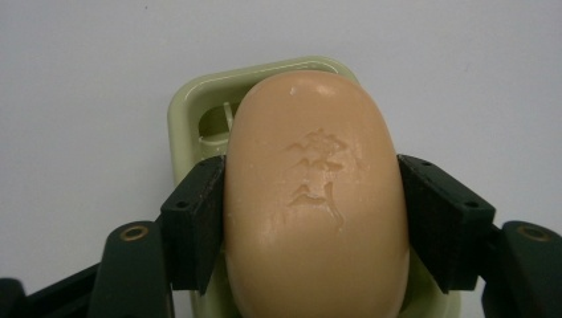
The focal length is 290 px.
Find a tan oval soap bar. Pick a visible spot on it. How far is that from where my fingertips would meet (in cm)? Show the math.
Where the fingertips would meet: at (305, 178), depth ~ 11.4 cm
Tan oval soap bar: at (317, 245), depth ~ 7.1 cm
Forward = object depth - fingertip depth = 7.1 - 11.4 = -4.3 cm
Right of the fingertips ~ -0.1 cm
Down from the fingertips ~ 1.4 cm
Straight-line distance = sqrt(forward**2 + right**2 + down**2) = sqrt((-4.3)**2 + (-0.1)**2 + 1.4**2) = 4.5 cm
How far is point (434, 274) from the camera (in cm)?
7.6
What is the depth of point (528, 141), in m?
0.156
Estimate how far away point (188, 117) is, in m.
0.122
